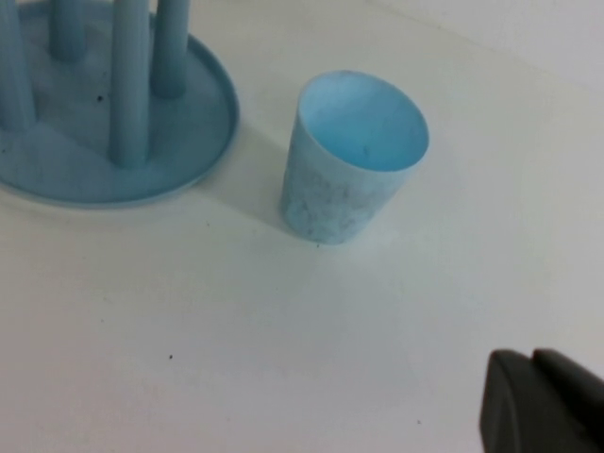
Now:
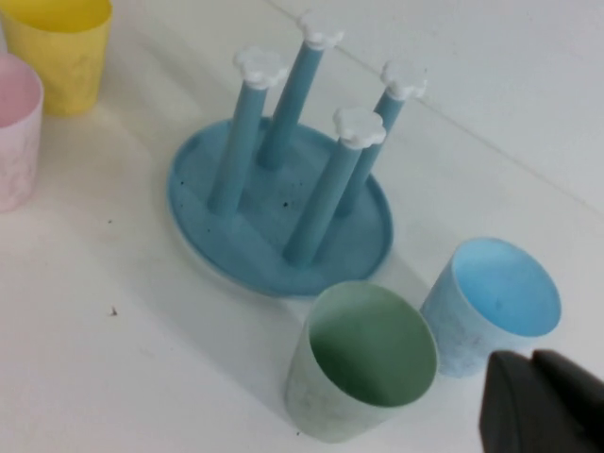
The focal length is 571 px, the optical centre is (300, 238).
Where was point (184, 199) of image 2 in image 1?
out of view
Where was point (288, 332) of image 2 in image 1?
[137, 245]
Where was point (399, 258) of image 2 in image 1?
[252, 128]
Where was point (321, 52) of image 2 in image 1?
out of view
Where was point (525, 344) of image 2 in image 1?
[397, 180]
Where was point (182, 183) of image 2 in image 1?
out of view
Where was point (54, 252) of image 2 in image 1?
out of view
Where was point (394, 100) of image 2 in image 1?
out of view
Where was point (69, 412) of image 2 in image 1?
out of view
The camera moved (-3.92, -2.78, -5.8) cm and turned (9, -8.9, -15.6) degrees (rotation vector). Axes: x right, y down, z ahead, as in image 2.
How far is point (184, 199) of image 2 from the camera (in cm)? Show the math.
Same point in image 1: out of view, so can't triangulate
Depth ≈ 44.3 cm
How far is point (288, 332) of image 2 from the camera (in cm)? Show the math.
Same point in image 1: (137, 245)
Lens distortion: small
Corrected for the turn = (137, 245) rotated by (-9, 8.9, 15.6) degrees = (220, 301)
Disparity in x = 220 − 288 = -68 px
Pixels from centre = 220 − 300 = -80 px
Depth = (focal length × move right − pixels from centre × move ahead) ÷ disparity = (571 × (-3.92) − (-80) × (-5.8)) ÷ (-68) = (-2238.32 − 464) ÷ (-68) = -2702.32 ÷ (-68) = 39.7 cm
